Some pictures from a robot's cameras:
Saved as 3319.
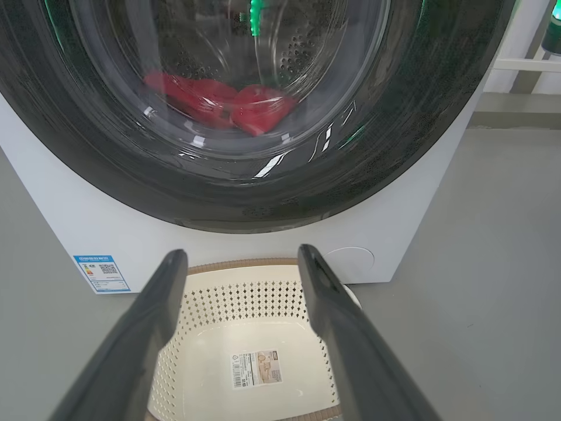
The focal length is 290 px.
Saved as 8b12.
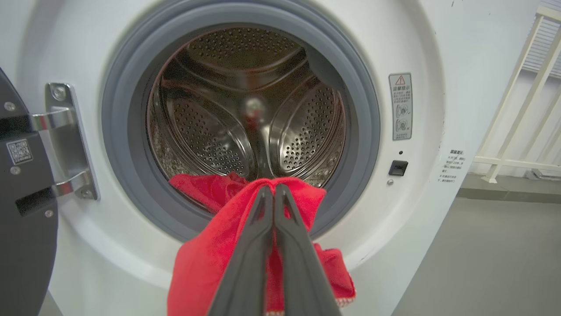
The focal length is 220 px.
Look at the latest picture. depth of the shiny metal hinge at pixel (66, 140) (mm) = 196
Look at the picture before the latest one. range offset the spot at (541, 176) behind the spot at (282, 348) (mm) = 384
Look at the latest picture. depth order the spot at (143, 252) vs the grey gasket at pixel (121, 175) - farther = spot at (143, 252)
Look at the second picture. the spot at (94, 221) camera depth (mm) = 249
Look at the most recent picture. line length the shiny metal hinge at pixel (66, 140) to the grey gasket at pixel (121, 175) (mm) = 58
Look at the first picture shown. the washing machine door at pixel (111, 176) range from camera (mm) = 291
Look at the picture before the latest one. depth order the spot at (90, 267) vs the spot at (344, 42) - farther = spot at (90, 267)
